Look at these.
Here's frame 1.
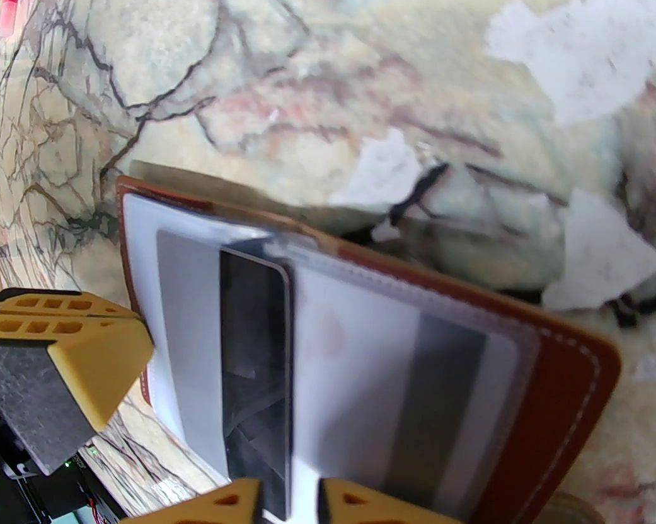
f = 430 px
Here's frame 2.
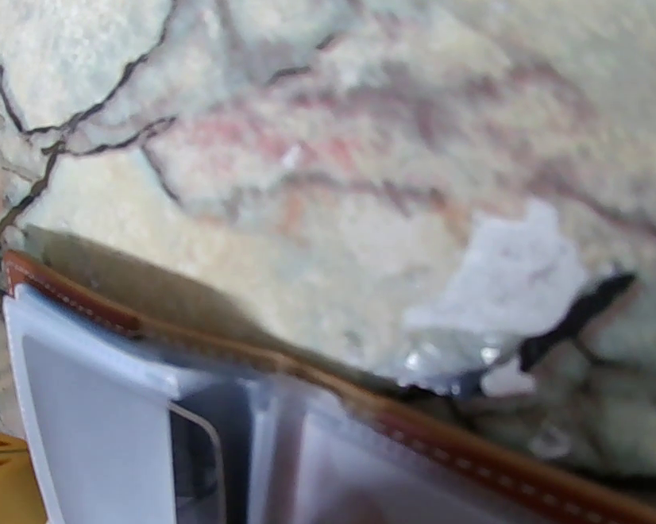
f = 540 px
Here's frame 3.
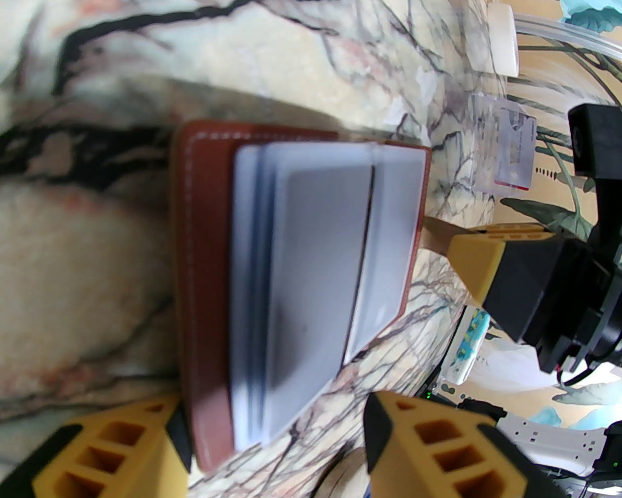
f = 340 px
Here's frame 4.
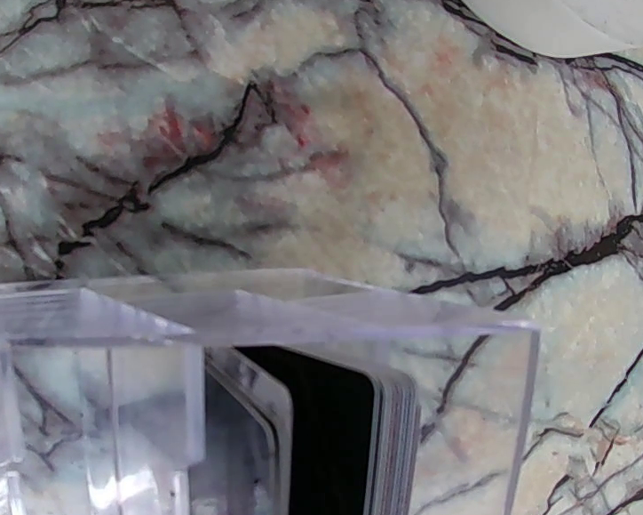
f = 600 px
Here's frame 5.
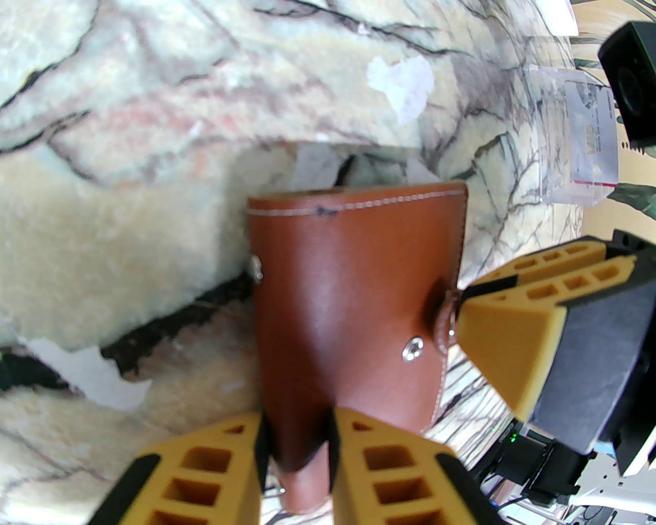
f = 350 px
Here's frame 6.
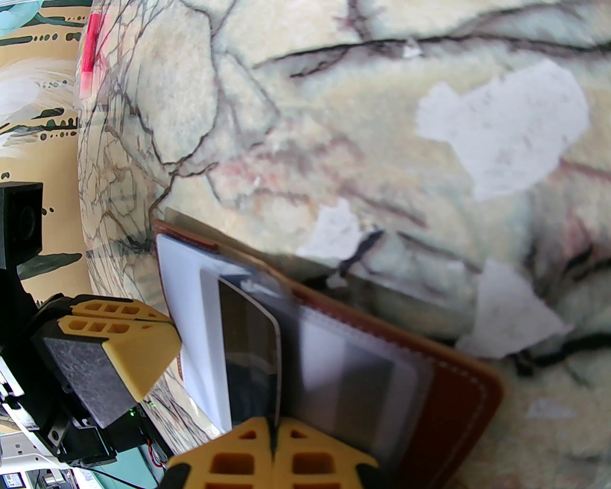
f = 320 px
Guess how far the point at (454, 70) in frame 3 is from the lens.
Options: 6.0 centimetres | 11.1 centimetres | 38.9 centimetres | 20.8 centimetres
20.8 centimetres
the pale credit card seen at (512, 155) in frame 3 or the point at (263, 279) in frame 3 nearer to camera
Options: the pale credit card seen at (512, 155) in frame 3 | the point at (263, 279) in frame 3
the point at (263, 279) in frame 3
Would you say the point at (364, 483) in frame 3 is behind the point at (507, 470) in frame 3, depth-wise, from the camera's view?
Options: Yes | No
Yes
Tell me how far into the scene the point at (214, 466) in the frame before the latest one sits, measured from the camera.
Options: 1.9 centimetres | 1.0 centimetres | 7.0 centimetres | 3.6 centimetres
7.0 centimetres
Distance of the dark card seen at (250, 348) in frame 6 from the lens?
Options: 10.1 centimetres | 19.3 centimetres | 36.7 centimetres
10.1 centimetres
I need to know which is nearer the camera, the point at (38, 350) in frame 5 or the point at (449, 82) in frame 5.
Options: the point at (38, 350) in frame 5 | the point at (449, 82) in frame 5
the point at (38, 350) in frame 5
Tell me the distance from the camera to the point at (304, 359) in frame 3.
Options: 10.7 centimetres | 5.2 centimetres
10.7 centimetres
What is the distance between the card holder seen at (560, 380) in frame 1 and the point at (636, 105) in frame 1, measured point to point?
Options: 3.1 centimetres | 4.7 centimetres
4.7 centimetres
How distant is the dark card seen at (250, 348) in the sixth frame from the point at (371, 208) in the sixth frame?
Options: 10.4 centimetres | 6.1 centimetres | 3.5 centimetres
6.1 centimetres
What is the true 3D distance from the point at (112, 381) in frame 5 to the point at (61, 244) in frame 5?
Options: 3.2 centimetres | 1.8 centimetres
3.2 centimetres
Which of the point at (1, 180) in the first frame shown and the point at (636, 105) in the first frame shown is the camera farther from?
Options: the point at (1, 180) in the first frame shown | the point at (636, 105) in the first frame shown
the point at (1, 180) in the first frame shown
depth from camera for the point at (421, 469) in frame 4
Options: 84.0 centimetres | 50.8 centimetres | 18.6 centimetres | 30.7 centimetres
18.6 centimetres
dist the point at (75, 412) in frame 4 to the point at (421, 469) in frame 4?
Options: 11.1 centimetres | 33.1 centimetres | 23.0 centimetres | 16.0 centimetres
11.1 centimetres
